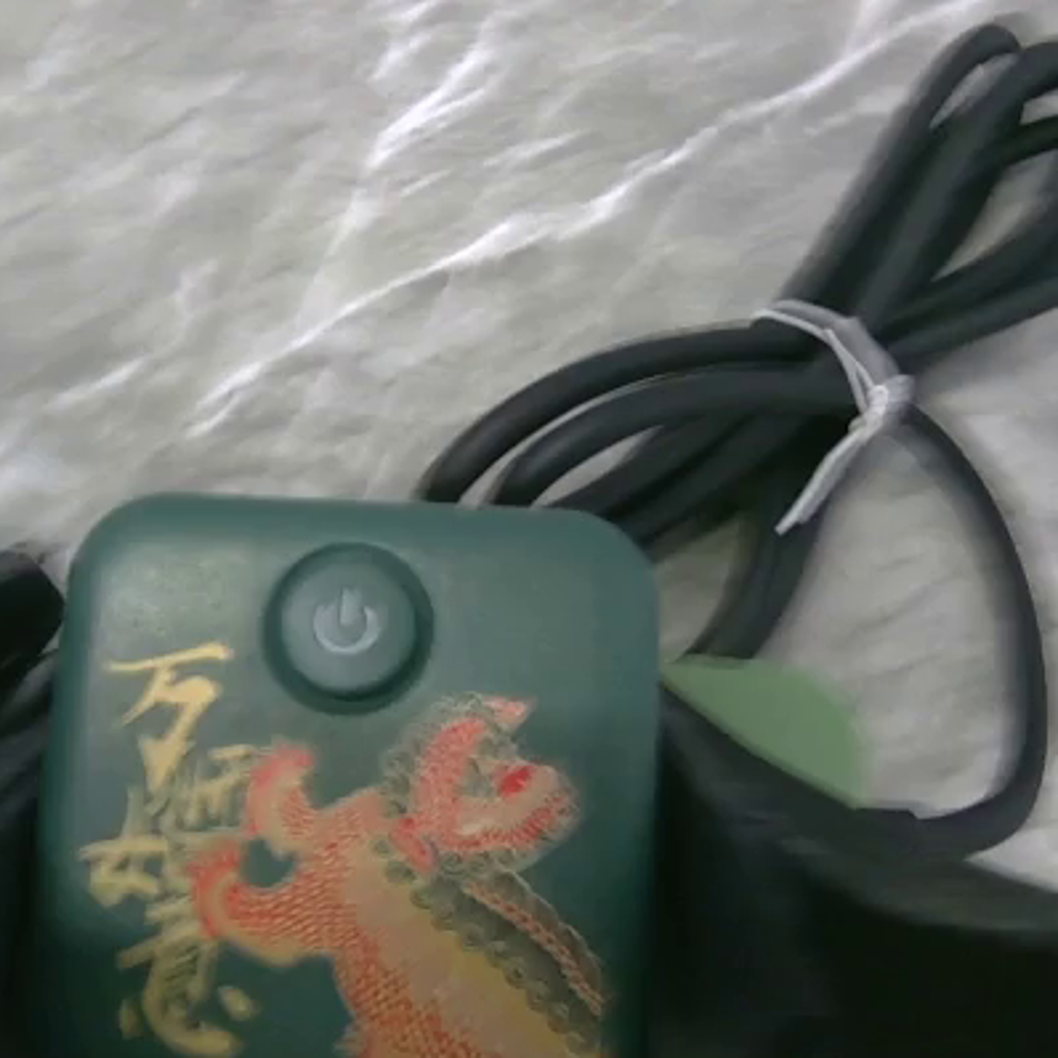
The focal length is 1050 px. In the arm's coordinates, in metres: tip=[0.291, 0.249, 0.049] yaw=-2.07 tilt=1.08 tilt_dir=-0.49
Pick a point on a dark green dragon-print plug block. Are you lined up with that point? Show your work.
Dark green dragon-print plug block: at (349, 817)
Where the gripper would land if lowered vertically: (380, 687)
Error right in the picture ≈ 0.001 m
Error up in the picture ≈ -0.017 m
Picture right, in the arm's axes = (cos(yaw), sin(yaw)) = (cos(-2.07), sin(-2.07)) = (-0.479, -0.878)
Picture up, in the arm's axes = (-sin(yaw), cos(yaw)) = (0.878, -0.479)
Move = error right * picture right + error up * picture up = 0.001 * (-0.479, -0.878) + (-0.017) * (0.878, -0.479) = (-0.015, 0.007) m
Target = tip + move = (0.291, 0.249) + (-0.015, 0.007) = (0.276, 0.256) m
Length of the move = sqrt((-0.015)^2 + 0.007^2) = 0.017 m
Lined up (within 0.02 m)? 0.017 < 0.02, so yes
